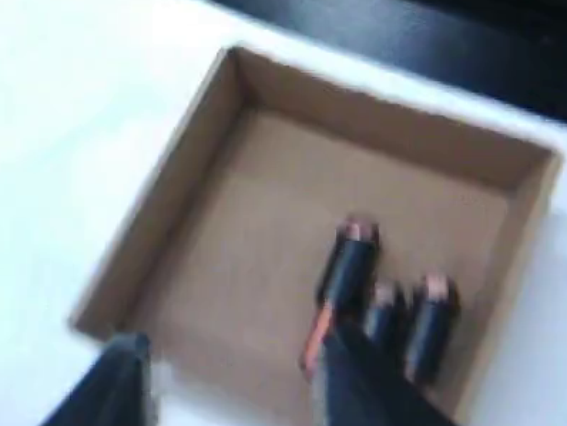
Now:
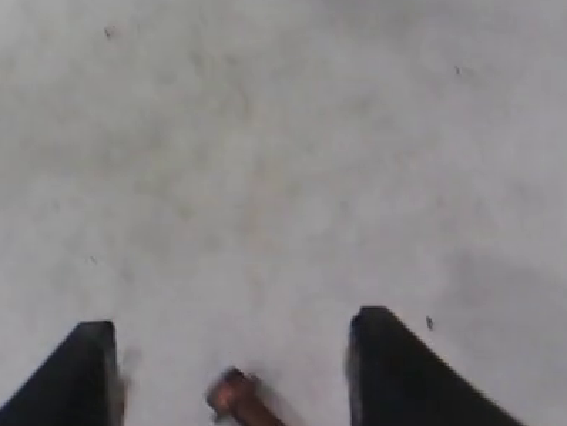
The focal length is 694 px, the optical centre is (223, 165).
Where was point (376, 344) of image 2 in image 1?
on the gripper
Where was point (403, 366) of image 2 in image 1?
on the gripper
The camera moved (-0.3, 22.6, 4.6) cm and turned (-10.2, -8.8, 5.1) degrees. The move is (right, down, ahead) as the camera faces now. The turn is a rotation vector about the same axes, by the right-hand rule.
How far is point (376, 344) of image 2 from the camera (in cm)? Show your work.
Match in image 1: it moves with the camera, so can't triangulate
Depth ≈ 10.4 cm
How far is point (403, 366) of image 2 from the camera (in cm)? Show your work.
Match in image 1: it moves with the camera, so can't triangulate
Depth ≈ 9.6 cm
